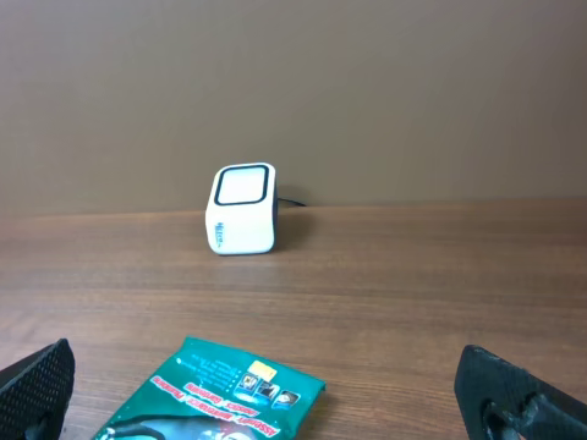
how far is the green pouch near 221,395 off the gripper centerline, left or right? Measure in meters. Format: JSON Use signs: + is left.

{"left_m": 0.034}

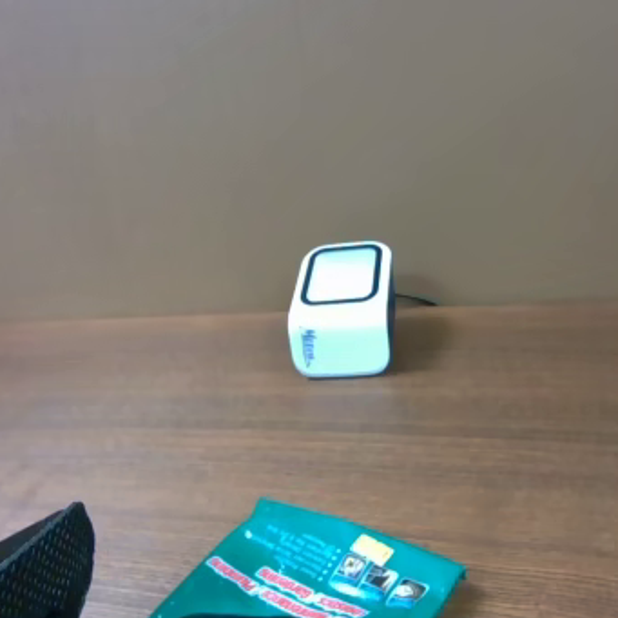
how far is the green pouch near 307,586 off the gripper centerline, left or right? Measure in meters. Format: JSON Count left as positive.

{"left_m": 0.037}

